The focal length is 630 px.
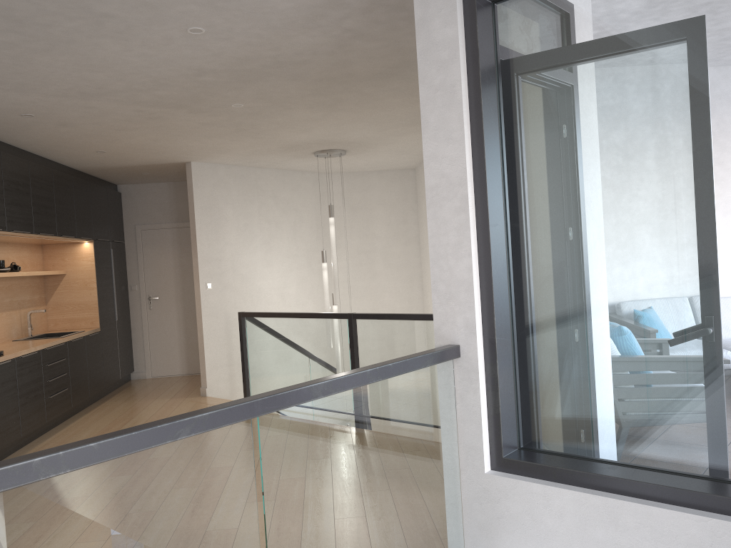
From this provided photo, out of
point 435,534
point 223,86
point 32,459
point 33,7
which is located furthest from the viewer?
point 223,86

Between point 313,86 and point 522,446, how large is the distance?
116 inches

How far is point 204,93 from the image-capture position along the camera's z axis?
447cm

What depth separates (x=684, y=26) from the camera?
2067mm

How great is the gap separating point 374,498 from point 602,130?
151cm

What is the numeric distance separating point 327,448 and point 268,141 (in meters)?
4.83

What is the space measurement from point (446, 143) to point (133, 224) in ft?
23.6

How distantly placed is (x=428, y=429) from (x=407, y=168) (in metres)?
6.84

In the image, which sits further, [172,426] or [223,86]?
[223,86]

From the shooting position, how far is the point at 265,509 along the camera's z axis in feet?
5.81

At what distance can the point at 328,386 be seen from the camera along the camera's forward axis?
195cm

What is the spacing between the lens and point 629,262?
2228 millimetres

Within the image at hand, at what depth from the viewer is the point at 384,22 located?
3.33m

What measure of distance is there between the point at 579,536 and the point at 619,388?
1.78ft

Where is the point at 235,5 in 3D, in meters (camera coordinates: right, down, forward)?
(-0.61, -1.27, 2.99)

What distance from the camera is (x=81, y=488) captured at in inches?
54.7

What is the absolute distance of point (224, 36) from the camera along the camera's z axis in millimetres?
3379

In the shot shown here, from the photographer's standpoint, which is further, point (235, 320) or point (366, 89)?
point (235, 320)

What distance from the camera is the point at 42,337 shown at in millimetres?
7043

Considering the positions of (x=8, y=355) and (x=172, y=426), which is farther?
(x=8, y=355)

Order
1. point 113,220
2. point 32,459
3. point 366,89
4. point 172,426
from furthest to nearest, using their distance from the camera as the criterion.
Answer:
1. point 113,220
2. point 366,89
3. point 172,426
4. point 32,459

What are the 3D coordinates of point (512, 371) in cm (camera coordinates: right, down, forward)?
(59, 39, 254)

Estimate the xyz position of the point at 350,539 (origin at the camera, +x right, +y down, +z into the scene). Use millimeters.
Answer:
(-47, 853, 2031)
